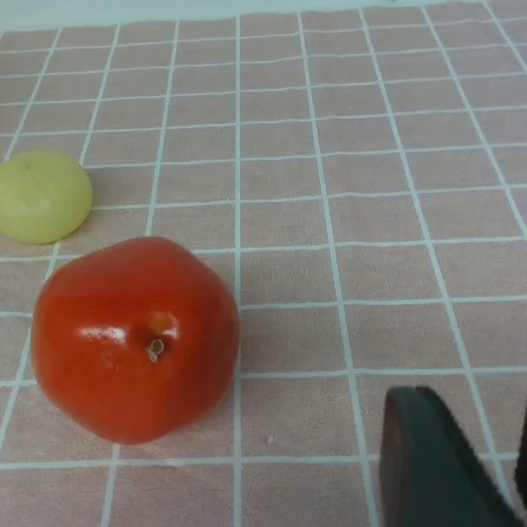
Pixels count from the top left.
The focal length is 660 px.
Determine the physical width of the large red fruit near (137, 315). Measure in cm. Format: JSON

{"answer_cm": 7.7}

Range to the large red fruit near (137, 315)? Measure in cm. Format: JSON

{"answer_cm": 22.0}

